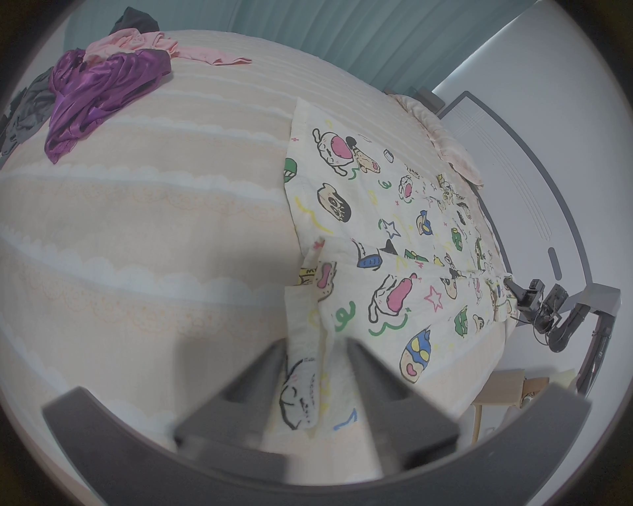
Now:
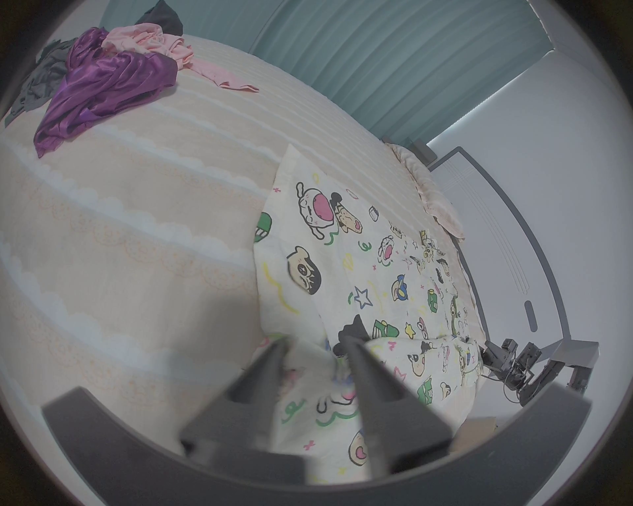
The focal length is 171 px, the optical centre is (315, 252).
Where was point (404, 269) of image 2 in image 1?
[425, 206]
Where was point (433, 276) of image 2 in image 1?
[455, 218]
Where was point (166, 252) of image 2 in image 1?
[207, 198]
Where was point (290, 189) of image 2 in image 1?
[308, 137]
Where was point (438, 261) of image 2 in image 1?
[458, 204]
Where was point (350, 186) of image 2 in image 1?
[362, 133]
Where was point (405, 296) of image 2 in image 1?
[429, 232]
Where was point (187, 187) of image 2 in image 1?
[213, 146]
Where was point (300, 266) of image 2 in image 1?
[330, 199]
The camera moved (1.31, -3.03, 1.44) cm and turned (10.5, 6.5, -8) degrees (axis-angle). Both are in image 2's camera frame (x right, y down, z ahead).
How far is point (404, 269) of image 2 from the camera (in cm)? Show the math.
Same point in image 1: (425, 206)
Lens distortion: too large to triangulate
Estimated depth ≈ 25.0 cm
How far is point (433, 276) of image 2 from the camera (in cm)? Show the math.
Same point in image 1: (455, 218)
Lens distortion: too large to triangulate
Estimated depth ≈ 35.4 cm
